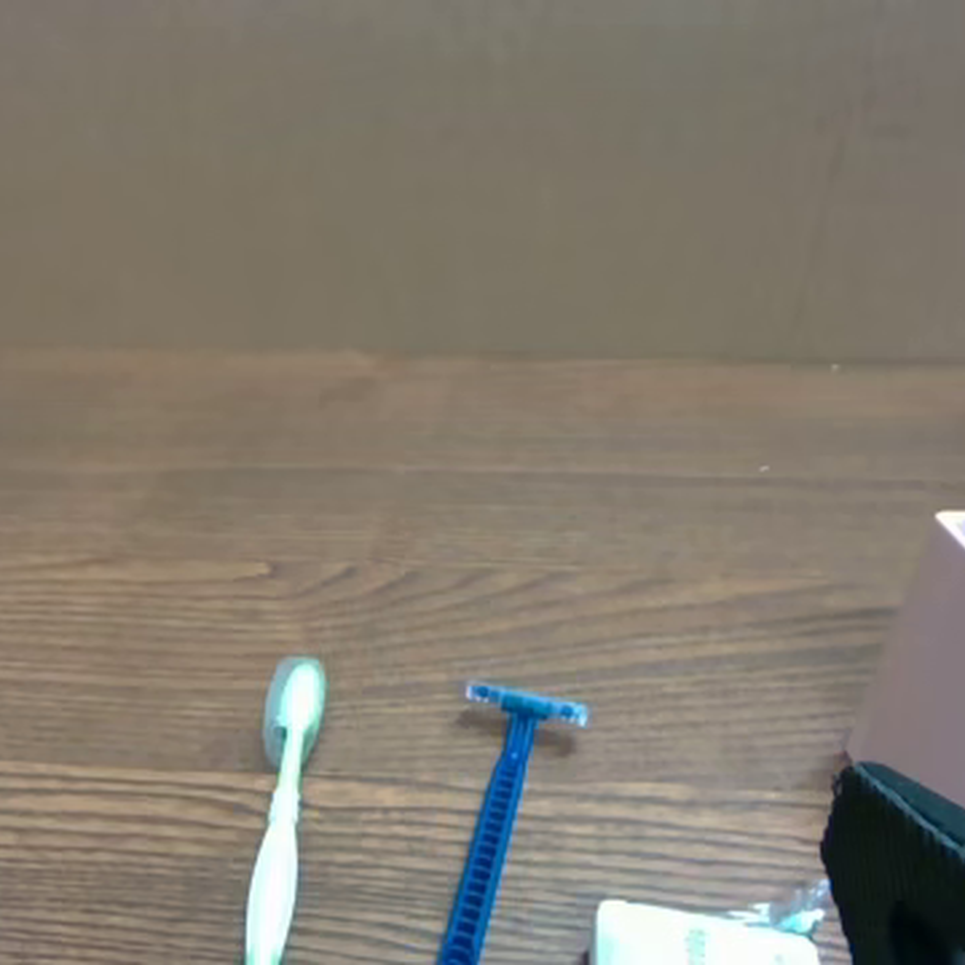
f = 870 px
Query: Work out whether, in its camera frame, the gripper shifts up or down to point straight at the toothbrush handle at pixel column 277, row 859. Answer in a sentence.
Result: In the wrist camera frame, the gripper points at the toothbrush handle at pixel column 277, row 859 by going down.
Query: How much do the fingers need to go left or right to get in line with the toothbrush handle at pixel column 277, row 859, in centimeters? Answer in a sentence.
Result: The left/right gap between the gripper fingers and the toothbrush handle at pixel column 277, row 859 measures 3.8 centimeters to the left.
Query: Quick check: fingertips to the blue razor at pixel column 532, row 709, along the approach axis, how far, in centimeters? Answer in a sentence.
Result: The forward distance from the fingertips along the tool axis to the blue razor at pixel column 532, row 709 is 17.3 centimeters.
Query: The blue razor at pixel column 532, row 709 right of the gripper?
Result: yes
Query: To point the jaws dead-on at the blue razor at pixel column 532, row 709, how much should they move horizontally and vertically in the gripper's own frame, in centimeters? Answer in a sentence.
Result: The sideways and vertical offset from the gripper's axis to the blue razor at pixel column 532, row 709 is 4.4 centimeters to the right and 13.6 centimeters down.
